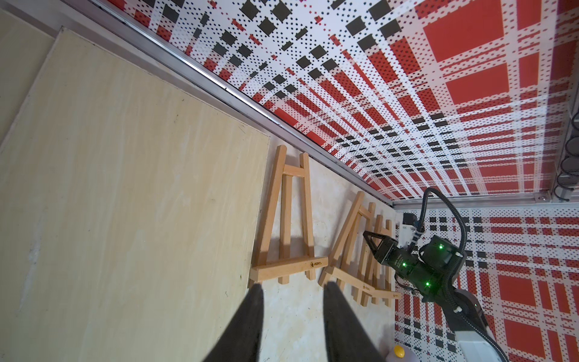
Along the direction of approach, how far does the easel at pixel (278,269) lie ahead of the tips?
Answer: around 20.3 cm
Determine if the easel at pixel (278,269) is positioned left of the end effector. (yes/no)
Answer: yes
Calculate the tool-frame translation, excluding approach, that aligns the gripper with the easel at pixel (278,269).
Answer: 2.6 cm to the left, 22.2 cm down
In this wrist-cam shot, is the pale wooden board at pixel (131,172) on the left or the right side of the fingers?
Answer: left
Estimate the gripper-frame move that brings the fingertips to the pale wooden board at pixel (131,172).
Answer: 21.2 cm to the left, 2.6 cm down, 18.1 cm forward
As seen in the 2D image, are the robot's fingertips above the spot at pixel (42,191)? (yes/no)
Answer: no
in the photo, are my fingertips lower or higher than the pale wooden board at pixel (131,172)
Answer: lower
